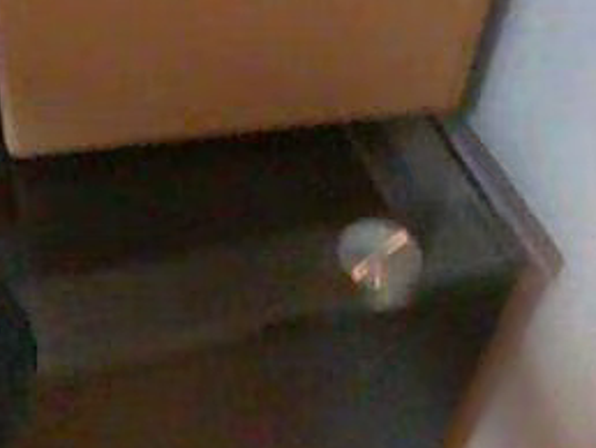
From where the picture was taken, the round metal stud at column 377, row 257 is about 12.4 in away.
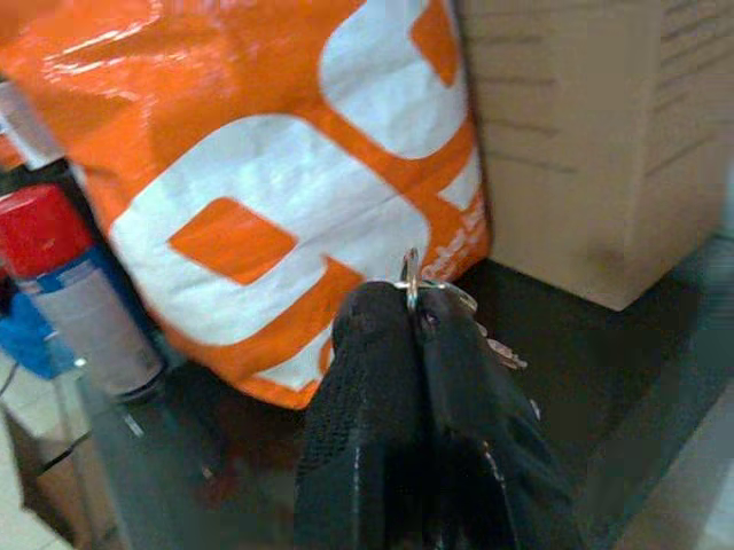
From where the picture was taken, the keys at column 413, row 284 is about 3.7 in away.
